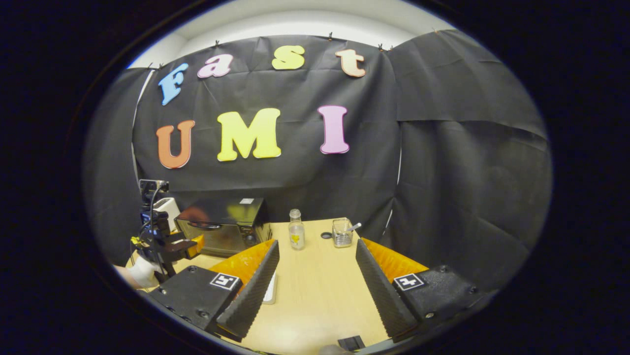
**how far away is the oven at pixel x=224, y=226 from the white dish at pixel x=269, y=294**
28.1 centimeters

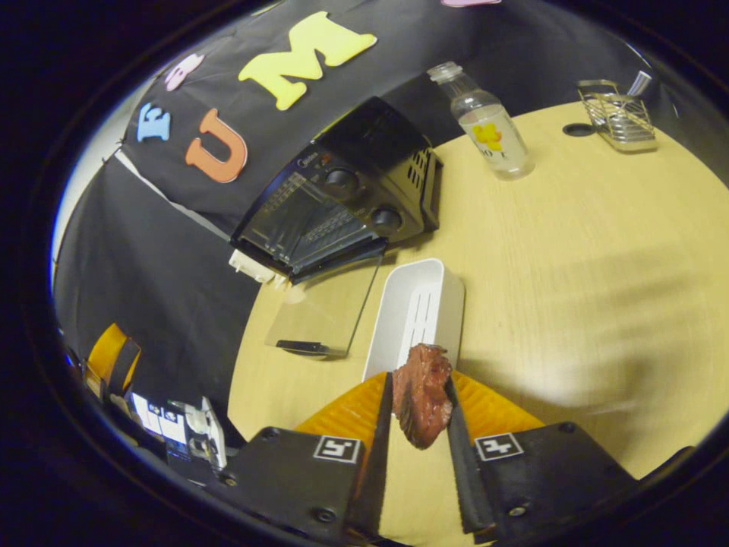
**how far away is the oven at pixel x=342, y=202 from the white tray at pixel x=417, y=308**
15.2 centimeters

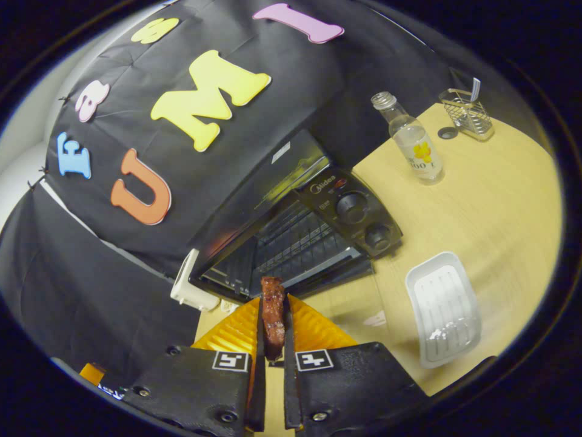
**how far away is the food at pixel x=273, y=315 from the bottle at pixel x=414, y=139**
32.2 centimeters

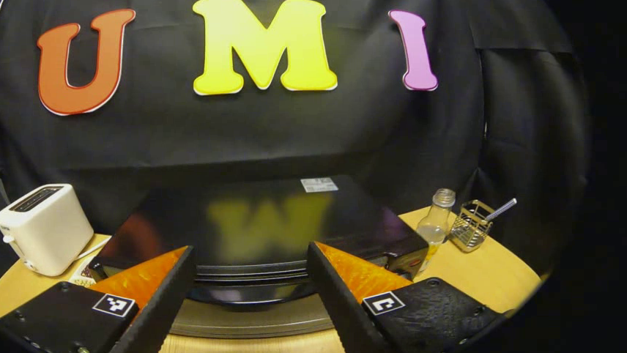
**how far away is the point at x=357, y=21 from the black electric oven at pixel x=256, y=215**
62.8 centimeters

